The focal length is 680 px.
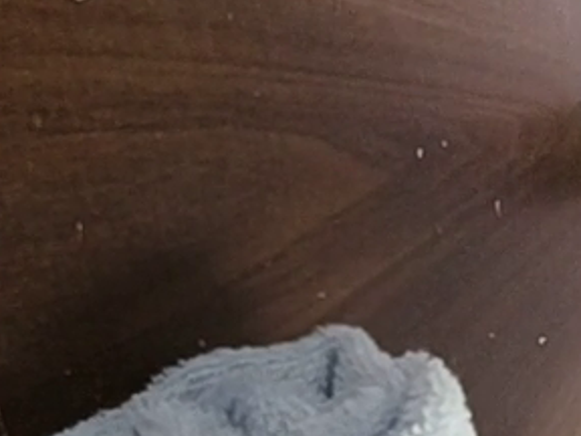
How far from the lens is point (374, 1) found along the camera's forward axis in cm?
21.5

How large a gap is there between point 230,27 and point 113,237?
6.3 cm

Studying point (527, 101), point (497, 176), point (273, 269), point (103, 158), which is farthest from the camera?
point (527, 101)

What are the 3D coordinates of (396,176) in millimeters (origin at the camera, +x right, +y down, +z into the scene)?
(32, -13, 204)

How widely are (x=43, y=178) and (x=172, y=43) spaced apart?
4.5cm

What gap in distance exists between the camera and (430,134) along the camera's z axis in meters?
0.229

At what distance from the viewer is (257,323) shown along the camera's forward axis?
14.3 cm

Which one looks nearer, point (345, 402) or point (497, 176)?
point (345, 402)

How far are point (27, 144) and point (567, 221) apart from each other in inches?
12.62

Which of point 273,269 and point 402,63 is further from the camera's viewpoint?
point 402,63

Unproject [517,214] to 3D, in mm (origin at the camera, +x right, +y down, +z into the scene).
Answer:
(100, -2, 288)

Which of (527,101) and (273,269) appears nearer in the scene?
(273,269)

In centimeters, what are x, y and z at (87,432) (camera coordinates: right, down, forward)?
(-3.1, 3.2, 9.7)

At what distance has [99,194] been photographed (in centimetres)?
11.7

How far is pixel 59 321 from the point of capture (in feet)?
0.347

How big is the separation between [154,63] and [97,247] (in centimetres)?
4.1

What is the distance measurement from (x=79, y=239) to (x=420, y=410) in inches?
2.47

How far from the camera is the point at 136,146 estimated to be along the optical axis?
0.125m

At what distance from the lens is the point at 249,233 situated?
146 millimetres

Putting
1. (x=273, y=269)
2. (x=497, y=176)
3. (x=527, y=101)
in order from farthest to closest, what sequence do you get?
1. (x=527, y=101)
2. (x=497, y=176)
3. (x=273, y=269)

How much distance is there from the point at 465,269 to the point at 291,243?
0.097 metres

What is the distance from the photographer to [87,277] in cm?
11.2

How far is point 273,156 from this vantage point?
0.158m
